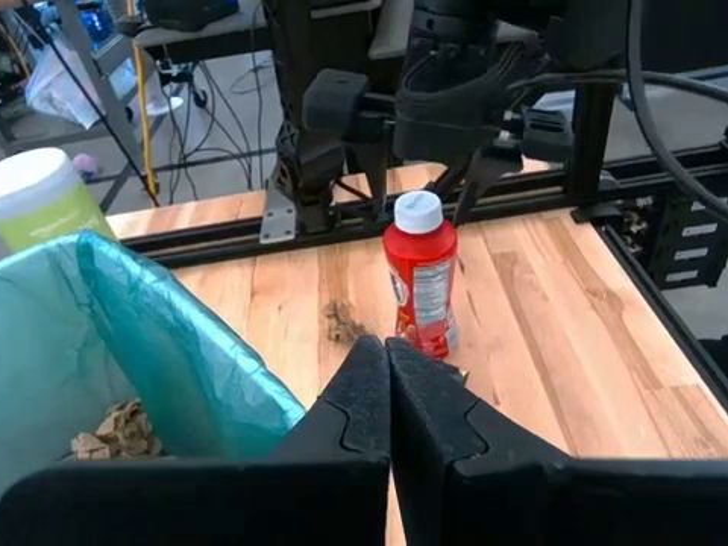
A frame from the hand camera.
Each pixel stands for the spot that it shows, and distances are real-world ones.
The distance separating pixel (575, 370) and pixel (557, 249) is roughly 19 centimeters.
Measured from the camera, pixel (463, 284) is 60 centimeters away.
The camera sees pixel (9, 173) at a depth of 53 centimeters.
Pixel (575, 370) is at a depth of 49 centimeters.
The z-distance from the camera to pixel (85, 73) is 224 centimeters.
